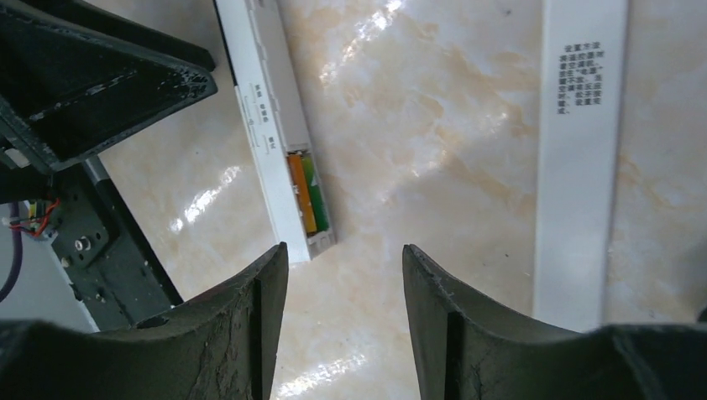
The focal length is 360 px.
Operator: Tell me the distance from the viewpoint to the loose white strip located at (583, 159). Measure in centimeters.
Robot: 15.4
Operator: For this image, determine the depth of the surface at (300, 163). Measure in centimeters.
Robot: 19.7
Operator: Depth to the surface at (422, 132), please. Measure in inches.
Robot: 7.2
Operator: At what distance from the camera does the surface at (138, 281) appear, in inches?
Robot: 12.4
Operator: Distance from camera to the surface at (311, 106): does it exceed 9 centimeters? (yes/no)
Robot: yes
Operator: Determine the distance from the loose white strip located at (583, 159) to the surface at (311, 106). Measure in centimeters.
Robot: 13.8
